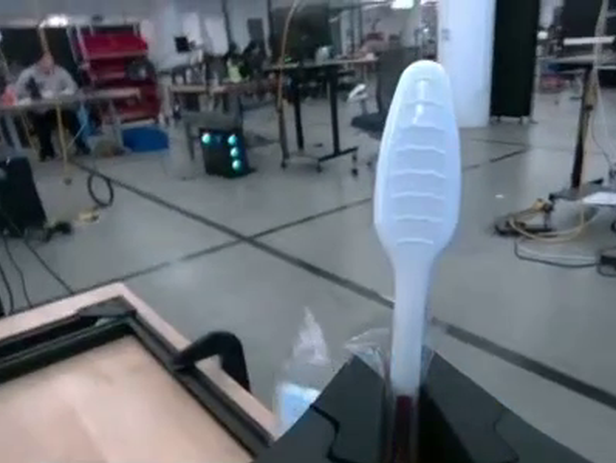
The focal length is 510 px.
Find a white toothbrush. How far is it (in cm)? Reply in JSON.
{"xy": [417, 186], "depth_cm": 9.0}
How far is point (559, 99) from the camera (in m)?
6.89
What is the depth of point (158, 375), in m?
0.55
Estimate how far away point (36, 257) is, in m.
3.21
